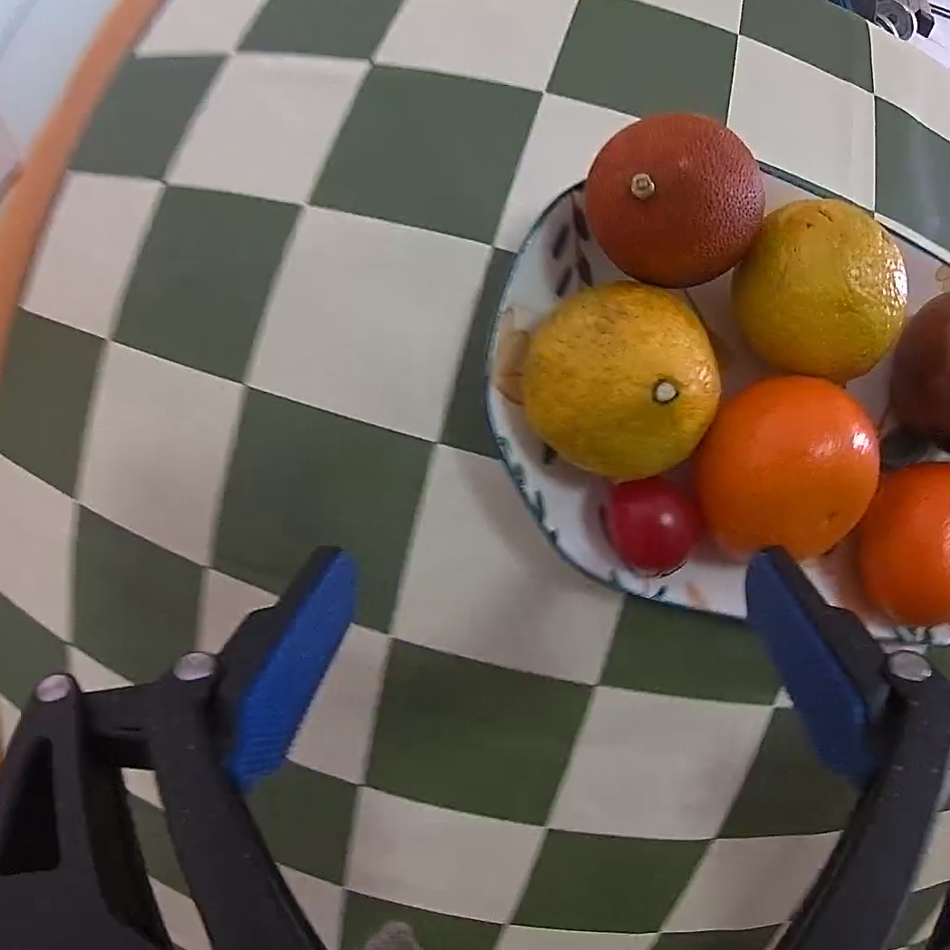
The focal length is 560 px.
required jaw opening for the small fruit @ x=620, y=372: 54 mm
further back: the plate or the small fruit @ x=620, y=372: the plate
